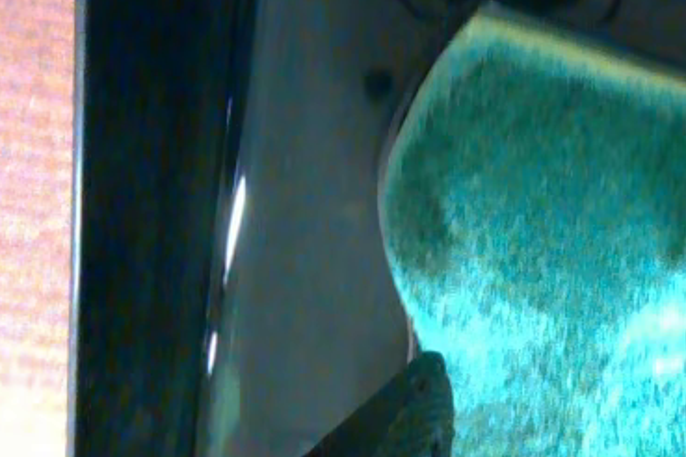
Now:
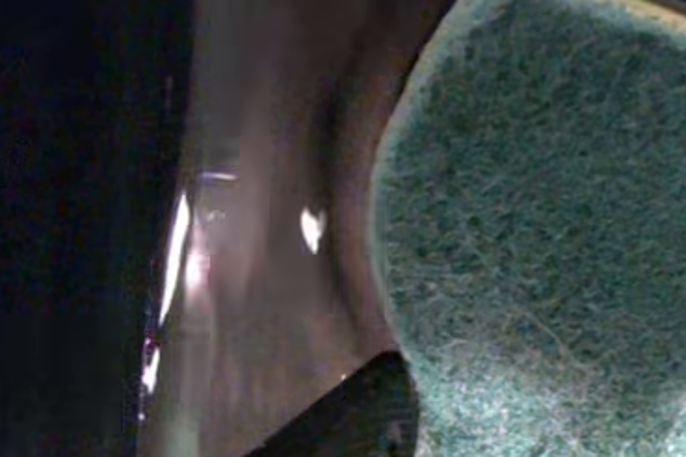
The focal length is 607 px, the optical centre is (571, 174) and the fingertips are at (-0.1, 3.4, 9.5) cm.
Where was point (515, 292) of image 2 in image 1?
[489, 262]
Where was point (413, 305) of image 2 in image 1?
[415, 272]
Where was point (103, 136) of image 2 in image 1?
[191, 148]
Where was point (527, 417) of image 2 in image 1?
[500, 353]
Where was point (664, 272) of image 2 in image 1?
[595, 246]
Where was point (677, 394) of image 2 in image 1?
[611, 335]
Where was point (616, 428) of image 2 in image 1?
[564, 359]
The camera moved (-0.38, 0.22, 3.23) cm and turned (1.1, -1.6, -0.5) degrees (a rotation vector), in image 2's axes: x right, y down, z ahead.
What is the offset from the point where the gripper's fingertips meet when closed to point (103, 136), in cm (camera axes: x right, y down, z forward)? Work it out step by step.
Match in image 1: (191, 148)
Lens distortion: small
With the camera's turn undone = (191, 148) rotated by (-1.1, 1.6, 0.5) degrees = (215, 157)
Shift in x = 215 - 103 = 112 px
Pixels from centre = 215 - 571 = -356 px
Depth = (focal length * move right - pixels from centre * move ahead) / shift = (607 * (-0.38) - (-356) * 3.23) / 112 = (-230.66 - (-1149.88)) / 112 = 919.22 / 112 = 8.2 cm
Right of the camera = (x - centre x) * depth / focal length = (103 - 571) * 8.2 / 607 = -6.3 cm
Down from the camera = (y - centre y) * depth / focal length = (136 - 174) * 8.2 / 607 = -0.5 cm
Offset = (right, down, depth) - fingertips = (-6.3, -0.5, 8.2) - (-0.1, 3.4, 9.5) = (-6.2, -3.9, -1.3) cm
Would the fingertips close on that exact spot? no
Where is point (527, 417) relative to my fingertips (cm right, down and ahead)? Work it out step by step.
Match in image 1: (500, 353)
Lens distortion: small
With the camera's turn undone = (500, 353) rotated by (-1.1, 1.6, 0.5) degrees = (515, 365)
Shift in y = 365 - 417 = -52 px
Pixels from centre = 365 - 174 = 191 px
Depth = (focal length * move down - pixels from centre * move ahead) / shift = (607 * 0.22 - 191 * 3.23) / (-52) = (133.54 - 616.93) / (-52) = -483.39 / (-52) = 9.3 cm
Right of the camera = (x - centre x) * depth / focal length = (527 - 571) * 9.3 / 607 = -0.7 cm
Down from the camera = (y - centre y) * depth / focal length = (417 - 174) * 9.3 / 607 = 3.7 cm
Offset = (right, down, depth) - fingertips = (-0.7, 3.7, 9.3) - (-0.1, 3.4, 9.5) = (-0.6, 0.3, -0.2) cm
Would the fingertips close on that exact spot? yes
